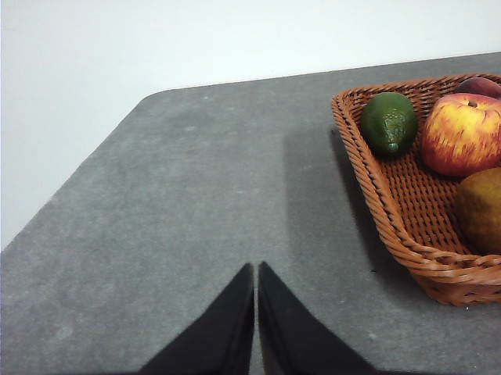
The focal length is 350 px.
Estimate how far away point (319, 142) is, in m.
0.45
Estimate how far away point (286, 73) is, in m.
0.70
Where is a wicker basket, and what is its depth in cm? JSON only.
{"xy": [391, 212], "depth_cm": 23.0}
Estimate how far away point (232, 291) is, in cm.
10.0
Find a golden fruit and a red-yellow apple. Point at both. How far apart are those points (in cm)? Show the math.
Golden fruit: pixel (482, 206), depth ≈ 24.3 cm
Red-yellow apple: pixel (464, 133), depth ≈ 29.4 cm
Difference in the image plane ≈ 6.0 cm
Depth difference = 29.4 − 24.3 = 5.1 cm
Total distance = √(difference in the image plane² + depth difference²) = √(6.0² + 5.1²) = 7.9 cm
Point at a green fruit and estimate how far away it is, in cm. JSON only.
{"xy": [387, 120], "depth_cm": 35.0}
